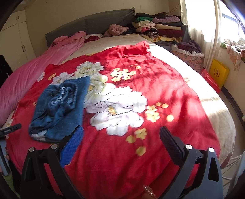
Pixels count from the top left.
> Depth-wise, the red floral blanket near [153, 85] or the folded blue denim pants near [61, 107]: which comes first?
The folded blue denim pants
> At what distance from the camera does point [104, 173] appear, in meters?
0.126 m
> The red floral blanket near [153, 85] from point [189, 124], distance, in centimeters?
14.4 cm
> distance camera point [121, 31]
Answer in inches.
51.3 in
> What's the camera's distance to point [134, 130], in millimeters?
180 mm
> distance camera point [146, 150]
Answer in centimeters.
14.6 cm
